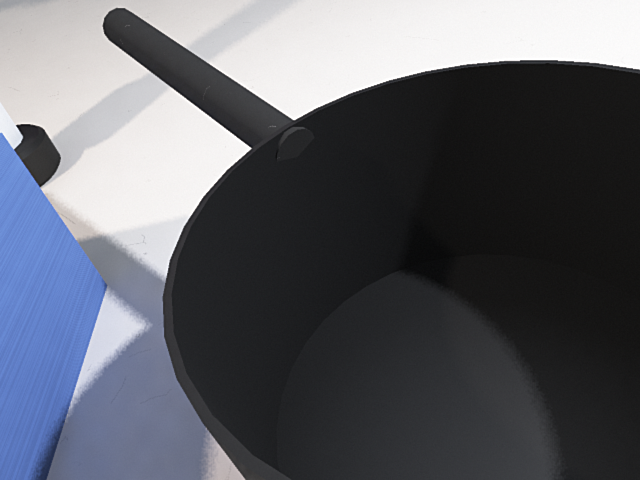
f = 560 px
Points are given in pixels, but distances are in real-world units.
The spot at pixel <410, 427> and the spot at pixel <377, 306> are 73 mm apart.
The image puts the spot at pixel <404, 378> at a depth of 266 mm.
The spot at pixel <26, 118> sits 636 mm from the camera.
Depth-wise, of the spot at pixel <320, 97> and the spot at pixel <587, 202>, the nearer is the spot at pixel <587, 202>.
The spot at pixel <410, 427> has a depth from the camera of 246 mm.
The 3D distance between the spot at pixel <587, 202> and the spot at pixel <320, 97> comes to 298 mm.
